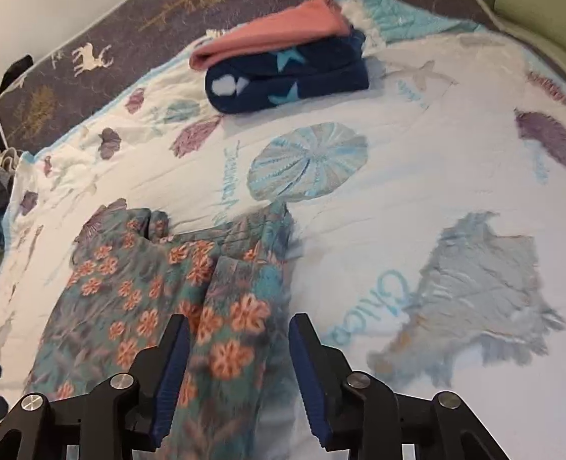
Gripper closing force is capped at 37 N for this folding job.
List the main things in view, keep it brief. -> black gripper fingers, floral cloth, folded pink and navy cloths, printed bed cover
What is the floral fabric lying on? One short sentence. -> It is lying on a white cover with a seashell print.
Camera distance of the seashell-print quilt located at (465, 171)? Answer in cm. -> 20.0 centimetres
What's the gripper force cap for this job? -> 37 N
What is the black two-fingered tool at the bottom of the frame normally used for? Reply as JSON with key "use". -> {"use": "gripping and picking up objects"}
